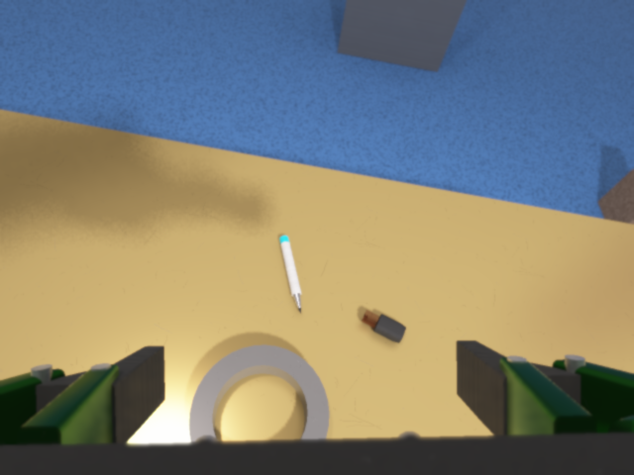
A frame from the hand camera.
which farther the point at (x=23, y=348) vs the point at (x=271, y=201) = point at (x=271, y=201)
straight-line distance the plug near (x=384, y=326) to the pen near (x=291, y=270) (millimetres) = 111
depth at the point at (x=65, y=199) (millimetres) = 441
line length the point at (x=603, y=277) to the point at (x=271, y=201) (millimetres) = 415
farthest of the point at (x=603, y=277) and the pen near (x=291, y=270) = point at (x=603, y=277)
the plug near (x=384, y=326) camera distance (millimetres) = 385
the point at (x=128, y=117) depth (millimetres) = 1548
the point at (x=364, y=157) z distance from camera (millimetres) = 1588
